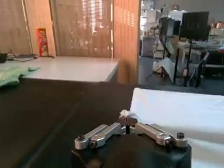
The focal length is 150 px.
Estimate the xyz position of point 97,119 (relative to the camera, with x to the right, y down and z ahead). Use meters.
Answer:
(-0.032, 0.078, 0.339)

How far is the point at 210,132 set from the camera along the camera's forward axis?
0.288 metres

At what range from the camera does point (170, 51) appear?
3.814m

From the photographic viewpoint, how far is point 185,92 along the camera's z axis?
0.478 m

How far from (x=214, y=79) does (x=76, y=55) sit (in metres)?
3.364

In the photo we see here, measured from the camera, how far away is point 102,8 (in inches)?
47.50

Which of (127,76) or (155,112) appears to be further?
(127,76)

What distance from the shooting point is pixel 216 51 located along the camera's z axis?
1841 millimetres

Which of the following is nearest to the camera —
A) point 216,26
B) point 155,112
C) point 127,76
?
point 155,112

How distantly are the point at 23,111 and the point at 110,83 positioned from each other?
11.42 inches

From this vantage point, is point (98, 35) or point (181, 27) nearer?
point (98, 35)

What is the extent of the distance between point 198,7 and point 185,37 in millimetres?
5559

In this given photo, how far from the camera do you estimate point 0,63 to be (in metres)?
0.906

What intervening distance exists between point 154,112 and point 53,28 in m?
1.194

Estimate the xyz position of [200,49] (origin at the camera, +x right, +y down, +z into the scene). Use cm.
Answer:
(127.4, -49.6, 209.9)

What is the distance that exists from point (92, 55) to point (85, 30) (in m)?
0.212

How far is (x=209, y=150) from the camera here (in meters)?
0.243

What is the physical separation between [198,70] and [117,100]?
2.092m

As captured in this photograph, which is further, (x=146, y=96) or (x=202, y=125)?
(x=146, y=96)

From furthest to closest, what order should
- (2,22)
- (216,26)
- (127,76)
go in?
(216,26)
(2,22)
(127,76)

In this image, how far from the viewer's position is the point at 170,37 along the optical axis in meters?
2.832

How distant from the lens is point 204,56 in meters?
1.990

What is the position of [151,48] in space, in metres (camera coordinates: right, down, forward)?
(1.679, -1.529, 6.357)
